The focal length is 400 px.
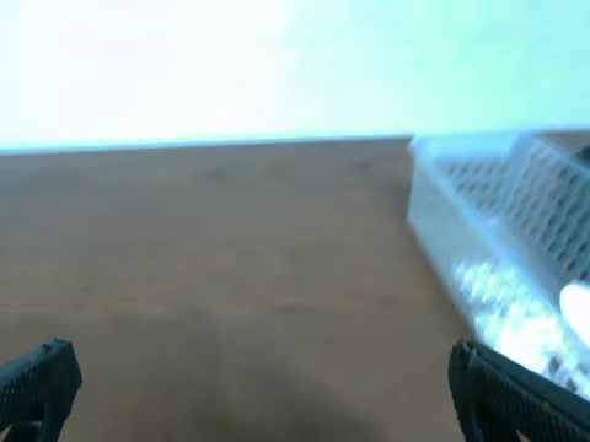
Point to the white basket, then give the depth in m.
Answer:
(503,221), 0.443 m

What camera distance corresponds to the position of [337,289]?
0.352 metres

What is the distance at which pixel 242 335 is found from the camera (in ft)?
0.999

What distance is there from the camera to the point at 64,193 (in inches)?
18.49

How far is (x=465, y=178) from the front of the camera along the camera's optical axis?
42.3cm

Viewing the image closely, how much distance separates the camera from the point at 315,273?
0.368 meters

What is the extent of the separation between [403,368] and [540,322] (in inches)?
3.75

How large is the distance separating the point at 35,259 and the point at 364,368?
320mm

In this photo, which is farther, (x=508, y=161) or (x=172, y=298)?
(x=508, y=161)

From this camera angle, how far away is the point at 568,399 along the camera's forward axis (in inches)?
2.72

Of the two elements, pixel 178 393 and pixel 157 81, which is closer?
pixel 178 393

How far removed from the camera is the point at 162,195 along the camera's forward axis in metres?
0.474

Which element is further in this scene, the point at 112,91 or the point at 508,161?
the point at 112,91

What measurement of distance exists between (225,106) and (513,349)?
17.84 inches

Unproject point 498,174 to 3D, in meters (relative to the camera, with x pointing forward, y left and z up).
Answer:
(0.424, -0.205, 0.047)

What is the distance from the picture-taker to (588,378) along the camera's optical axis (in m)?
0.202

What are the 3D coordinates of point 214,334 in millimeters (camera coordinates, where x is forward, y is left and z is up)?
(304, 63, -88)

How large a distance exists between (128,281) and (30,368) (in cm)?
29.2
